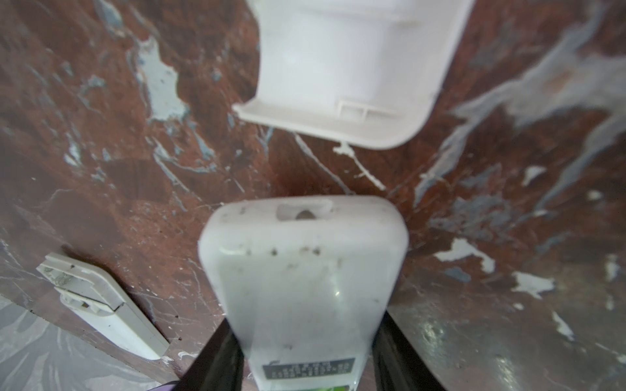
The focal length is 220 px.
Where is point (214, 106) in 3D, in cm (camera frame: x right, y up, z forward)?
(-2.8, 2.4, 6.3)

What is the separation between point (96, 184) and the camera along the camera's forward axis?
10.1 centimetres

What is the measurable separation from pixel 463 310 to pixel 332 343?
0.050 meters

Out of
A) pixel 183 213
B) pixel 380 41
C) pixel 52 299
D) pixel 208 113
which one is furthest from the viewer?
pixel 52 299

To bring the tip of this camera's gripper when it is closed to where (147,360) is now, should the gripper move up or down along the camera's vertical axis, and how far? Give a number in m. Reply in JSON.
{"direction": "down", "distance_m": 0.177}

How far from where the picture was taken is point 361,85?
46 millimetres

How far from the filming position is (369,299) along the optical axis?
6.3 centimetres

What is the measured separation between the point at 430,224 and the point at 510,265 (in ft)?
0.088

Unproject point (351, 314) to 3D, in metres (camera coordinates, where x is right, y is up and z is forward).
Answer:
(0.012, -0.034, 0.067)

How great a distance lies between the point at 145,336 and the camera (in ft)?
0.640

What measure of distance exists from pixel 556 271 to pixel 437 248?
3.1 centimetres

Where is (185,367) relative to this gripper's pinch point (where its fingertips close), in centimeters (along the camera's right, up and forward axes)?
(-16.0, -15.3, 18.2)

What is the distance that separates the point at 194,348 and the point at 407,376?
0.225 m

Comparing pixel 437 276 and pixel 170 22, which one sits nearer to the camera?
pixel 170 22

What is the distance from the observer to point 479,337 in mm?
88

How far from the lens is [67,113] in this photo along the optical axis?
3.16 inches

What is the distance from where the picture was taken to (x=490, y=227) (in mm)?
60

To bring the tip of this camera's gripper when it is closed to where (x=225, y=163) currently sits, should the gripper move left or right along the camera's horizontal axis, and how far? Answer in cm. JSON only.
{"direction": "left", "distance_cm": 2.8}

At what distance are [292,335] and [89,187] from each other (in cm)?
11.5

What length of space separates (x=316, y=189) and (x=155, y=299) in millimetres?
171

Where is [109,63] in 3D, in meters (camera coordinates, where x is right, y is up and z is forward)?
(-0.060, 0.036, 0.064)

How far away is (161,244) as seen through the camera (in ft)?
0.379

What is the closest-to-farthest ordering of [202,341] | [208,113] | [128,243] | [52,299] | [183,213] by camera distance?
1. [208,113]
2. [183,213]
3. [128,243]
4. [202,341]
5. [52,299]

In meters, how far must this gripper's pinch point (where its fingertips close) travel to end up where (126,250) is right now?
0.119

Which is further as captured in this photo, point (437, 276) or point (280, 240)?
point (437, 276)

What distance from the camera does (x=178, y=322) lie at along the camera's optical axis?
180 millimetres

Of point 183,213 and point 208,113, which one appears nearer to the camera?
point 208,113
